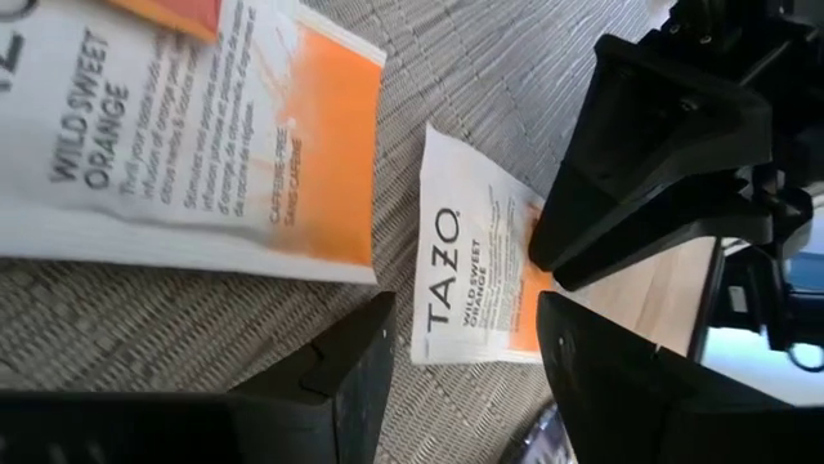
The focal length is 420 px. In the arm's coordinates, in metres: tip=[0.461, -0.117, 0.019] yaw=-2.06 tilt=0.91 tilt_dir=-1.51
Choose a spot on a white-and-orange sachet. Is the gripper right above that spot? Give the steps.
White-and-orange sachet: pixel (470, 279)
Where the gripper would land: (417, 306)
Offset right in the picture ≈ 0.024 m
Offset up in the picture ≈ 0.007 m
Picture right, in the arm's axes = (cos(yaw), sin(yaw)) = (cos(-2.06), sin(-2.06)) = (-0.470, -0.883)
Picture up, in the arm's axes = (-sin(yaw), cos(yaw)) = (0.883, -0.470)
Move = offset right * picture right + offset up * picture up = 0.024 * (-0.470, -0.883) + 0.007 * (0.883, -0.470) = (-0.005, -0.024) m
Target = tip + move = (0.461, -0.117) + (-0.005, -0.024) = (0.456, -0.141) m
Length of the move = sqrt((-0.005)^2 + (-0.024)^2) = 0.025 m
Lined up (within 0.02 m)? 0.025 >= 0.02, so no
